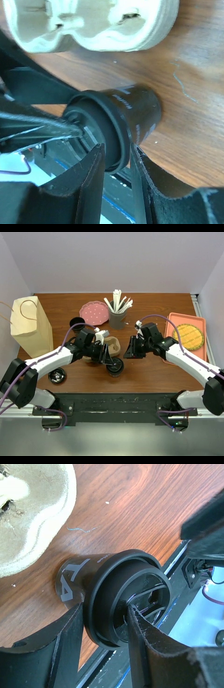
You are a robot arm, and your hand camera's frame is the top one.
### Is the cup located at (140, 111) rightward of where the gripper currently is?
yes

### Along the viewing direction, how far away is the cup located at (140, 111)? Use mm. A rough figure will do. Number only.
216

